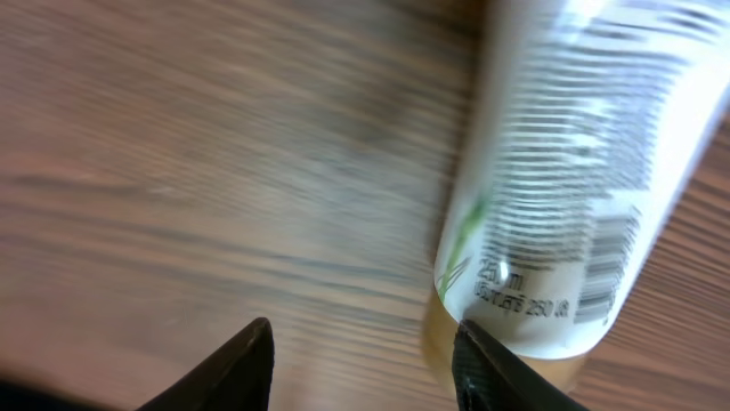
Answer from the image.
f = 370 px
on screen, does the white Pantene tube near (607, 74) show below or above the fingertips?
above
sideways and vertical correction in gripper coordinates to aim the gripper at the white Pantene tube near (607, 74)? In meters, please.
0.061 m to the right, then 0.062 m up
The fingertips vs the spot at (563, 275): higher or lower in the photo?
lower
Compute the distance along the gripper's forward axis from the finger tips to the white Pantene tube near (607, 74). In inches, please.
approximately 1.0 in
